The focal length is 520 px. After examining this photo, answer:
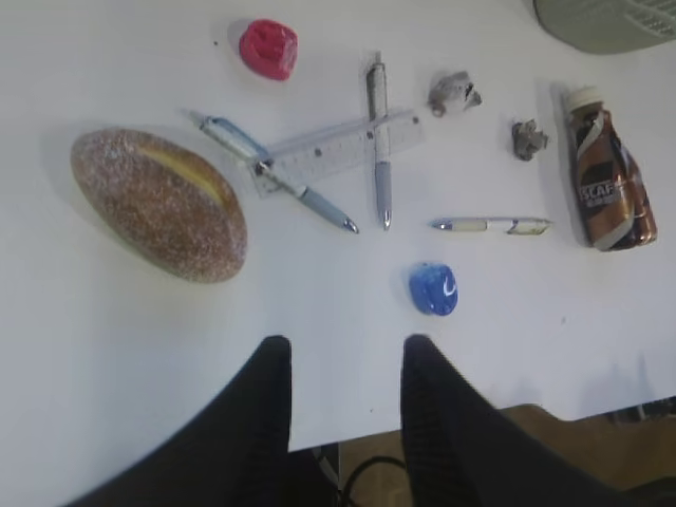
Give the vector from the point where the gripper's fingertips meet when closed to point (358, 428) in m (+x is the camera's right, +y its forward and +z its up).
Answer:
(0.013, 0.269, -0.112)

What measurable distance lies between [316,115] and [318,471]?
0.273m

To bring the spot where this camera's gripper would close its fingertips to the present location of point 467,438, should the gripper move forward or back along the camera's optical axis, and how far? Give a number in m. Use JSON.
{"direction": "back", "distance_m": 0.043}

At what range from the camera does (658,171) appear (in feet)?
2.045

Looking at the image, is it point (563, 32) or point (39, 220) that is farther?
point (563, 32)

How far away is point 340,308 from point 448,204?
141 millimetres

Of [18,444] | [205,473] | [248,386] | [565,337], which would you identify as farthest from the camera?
[565,337]

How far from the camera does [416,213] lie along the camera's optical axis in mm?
436

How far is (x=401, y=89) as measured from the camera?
44.2cm

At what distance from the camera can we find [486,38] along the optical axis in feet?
1.642

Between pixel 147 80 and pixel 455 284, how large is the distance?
0.274 meters

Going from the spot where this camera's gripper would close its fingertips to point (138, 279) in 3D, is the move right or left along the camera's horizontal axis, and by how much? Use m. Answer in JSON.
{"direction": "left", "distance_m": 0.125}

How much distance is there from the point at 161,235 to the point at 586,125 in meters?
0.424

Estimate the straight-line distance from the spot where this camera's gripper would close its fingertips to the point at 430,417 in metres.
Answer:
0.032

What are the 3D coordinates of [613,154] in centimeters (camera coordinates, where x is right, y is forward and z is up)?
(26.0, 49.7, 7.7)

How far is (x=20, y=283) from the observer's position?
291mm

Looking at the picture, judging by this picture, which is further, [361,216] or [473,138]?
[473,138]

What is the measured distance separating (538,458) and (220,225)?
243 mm

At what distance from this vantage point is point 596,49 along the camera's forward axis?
0.556 meters

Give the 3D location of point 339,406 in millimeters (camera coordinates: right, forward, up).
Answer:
(1, 383, -125)

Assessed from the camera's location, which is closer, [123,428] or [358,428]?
[123,428]

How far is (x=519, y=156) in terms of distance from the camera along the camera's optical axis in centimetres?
50.4

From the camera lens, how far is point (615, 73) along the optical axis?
599 mm

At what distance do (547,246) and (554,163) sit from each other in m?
0.087

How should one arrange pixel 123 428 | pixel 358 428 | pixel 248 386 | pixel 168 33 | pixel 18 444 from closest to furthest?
pixel 248 386 → pixel 18 444 → pixel 123 428 → pixel 168 33 → pixel 358 428

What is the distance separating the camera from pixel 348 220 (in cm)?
39.4

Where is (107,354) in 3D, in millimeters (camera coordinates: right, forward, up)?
(-136, 309, -70)
